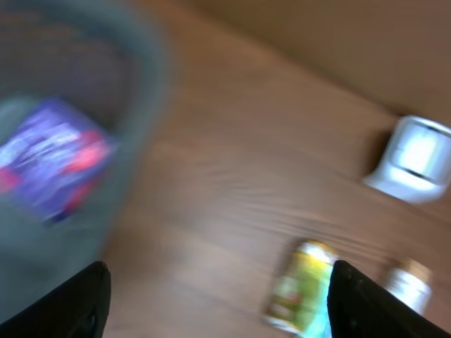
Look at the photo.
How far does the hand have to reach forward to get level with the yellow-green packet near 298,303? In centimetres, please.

26.8 cm

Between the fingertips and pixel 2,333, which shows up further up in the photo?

the fingertips

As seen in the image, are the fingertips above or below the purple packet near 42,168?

below

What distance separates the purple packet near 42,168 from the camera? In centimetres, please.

39.4 cm

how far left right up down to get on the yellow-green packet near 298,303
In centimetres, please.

13.1 cm to the right, then 32.9 cm down

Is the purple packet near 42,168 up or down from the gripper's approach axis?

down

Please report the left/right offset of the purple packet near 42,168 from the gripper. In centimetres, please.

22.4 cm to the left

